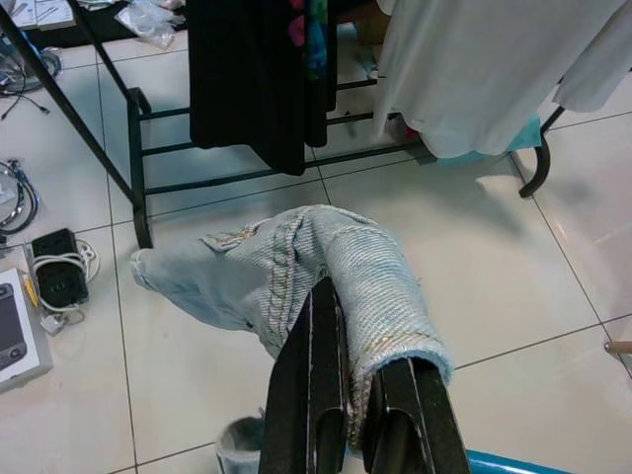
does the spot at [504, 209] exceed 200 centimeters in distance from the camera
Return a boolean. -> false
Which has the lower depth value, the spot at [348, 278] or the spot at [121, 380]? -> the spot at [348, 278]
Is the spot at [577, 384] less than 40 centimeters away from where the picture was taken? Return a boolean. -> false
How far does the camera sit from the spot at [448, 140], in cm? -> 92.4 centimeters
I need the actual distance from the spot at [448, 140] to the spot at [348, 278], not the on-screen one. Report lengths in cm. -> 91.5 centimeters
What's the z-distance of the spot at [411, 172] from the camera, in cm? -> 108.7 centimeters
